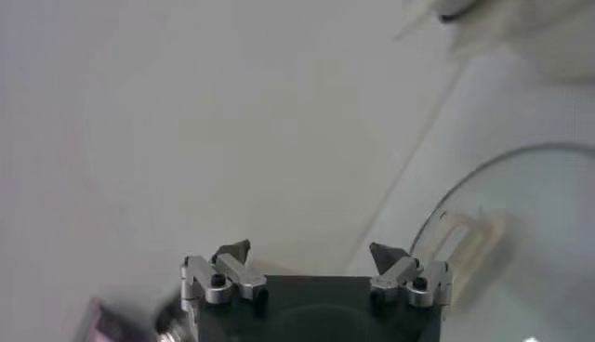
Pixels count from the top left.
The vector from the cover at x=521, y=242 to the point at x=177, y=98 has a length of 57.1 cm.
Comparing how far the cover at x=521, y=242 and the point at x=177, y=98 are from the camera, the nearer is the cover at x=521, y=242.
The camera is separated from the point at x=337, y=201 by 61.7 cm.
Looking through the camera, the point at x=272, y=71 is about 57.1 cm away.
The camera's distance to the point at x=40, y=69 comes out to 57.1 cm.
The distance from the camera to the point at x=176, y=39 is 56.0 cm.
Relative to the camera, the point at x=231, y=119 sits at a depth of 59.0 cm.
